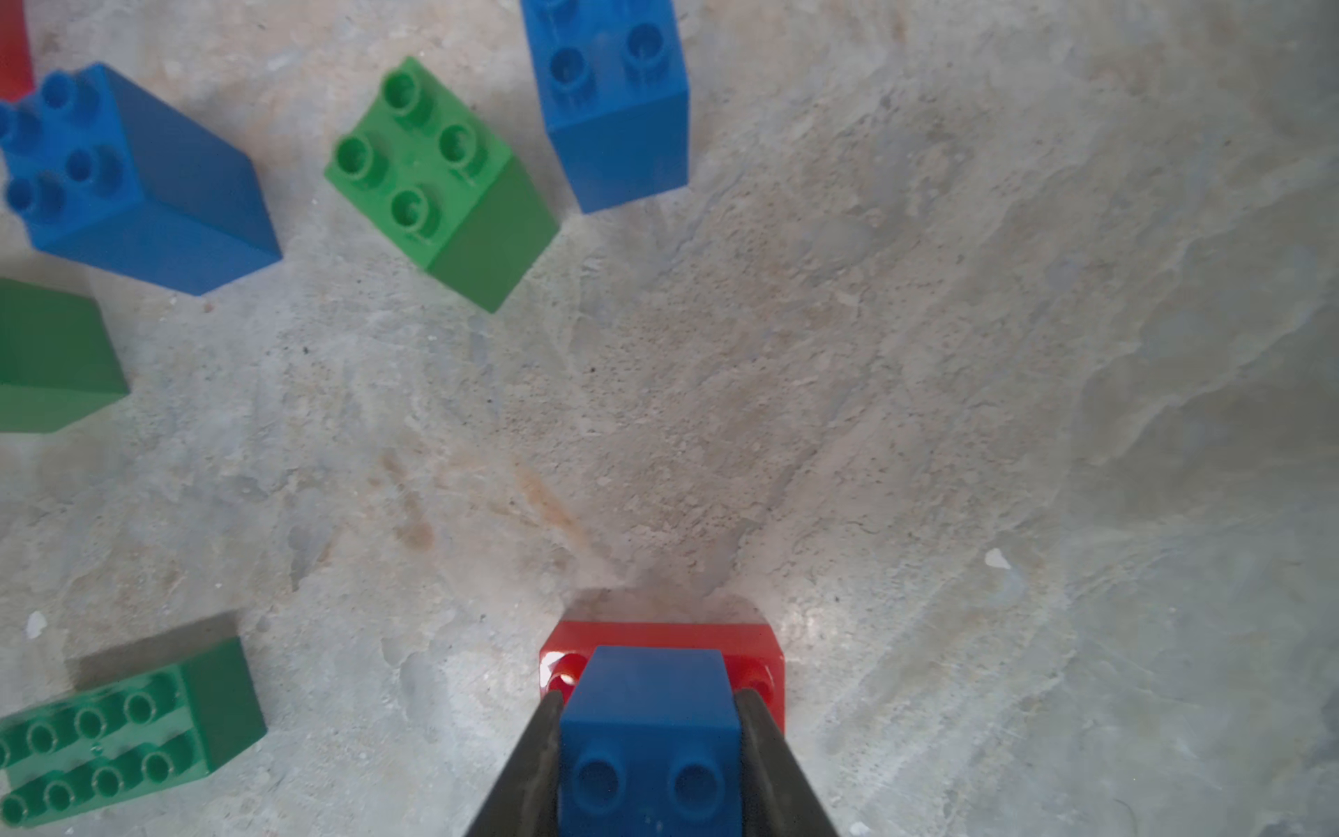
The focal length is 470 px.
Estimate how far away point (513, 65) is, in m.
0.132
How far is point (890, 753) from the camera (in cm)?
13.3
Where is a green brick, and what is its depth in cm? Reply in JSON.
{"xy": [420, 167], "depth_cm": 9.8}
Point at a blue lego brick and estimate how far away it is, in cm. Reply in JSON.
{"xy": [648, 725], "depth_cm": 7.4}
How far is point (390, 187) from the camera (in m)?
0.098
